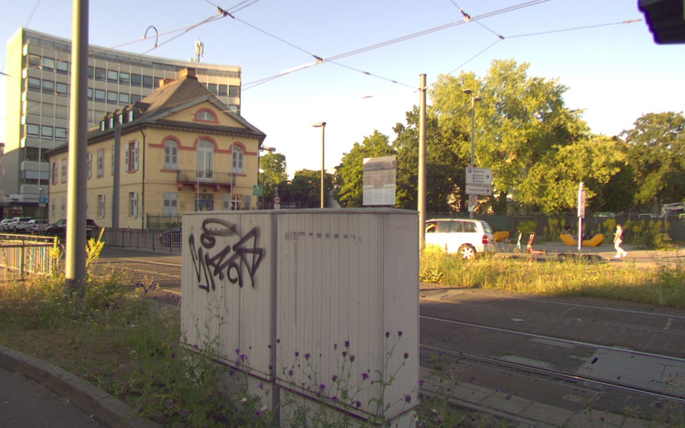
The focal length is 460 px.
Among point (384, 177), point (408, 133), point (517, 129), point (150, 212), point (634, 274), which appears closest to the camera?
point (634, 274)

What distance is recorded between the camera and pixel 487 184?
2724 centimetres

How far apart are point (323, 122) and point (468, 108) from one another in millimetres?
42539

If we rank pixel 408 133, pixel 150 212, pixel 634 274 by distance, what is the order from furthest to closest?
pixel 408 133 > pixel 150 212 > pixel 634 274

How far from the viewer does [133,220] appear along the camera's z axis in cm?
3606

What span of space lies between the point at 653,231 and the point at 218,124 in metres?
35.7

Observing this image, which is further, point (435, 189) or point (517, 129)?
point (435, 189)

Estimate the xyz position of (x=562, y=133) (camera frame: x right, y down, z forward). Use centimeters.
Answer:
(2983, -1073, 6527)

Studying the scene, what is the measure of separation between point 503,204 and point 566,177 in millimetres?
7647

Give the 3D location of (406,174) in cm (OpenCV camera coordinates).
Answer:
(913, -565, 6743)

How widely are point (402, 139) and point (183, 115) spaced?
3485 cm

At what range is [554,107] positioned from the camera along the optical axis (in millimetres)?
58081

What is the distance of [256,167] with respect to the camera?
39657 mm

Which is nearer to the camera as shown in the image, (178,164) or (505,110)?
(178,164)

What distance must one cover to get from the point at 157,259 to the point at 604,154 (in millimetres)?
52577

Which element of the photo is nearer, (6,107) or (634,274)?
(634,274)

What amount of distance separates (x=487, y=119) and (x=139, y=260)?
4681 cm

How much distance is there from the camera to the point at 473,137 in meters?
61.8

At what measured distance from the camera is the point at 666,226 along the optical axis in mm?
38532

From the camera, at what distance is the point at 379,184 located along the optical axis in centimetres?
5909

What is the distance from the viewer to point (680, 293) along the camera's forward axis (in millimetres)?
9230

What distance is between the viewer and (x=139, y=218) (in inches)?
1397

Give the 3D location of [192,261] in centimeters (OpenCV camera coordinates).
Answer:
(-531, 164, 1573)
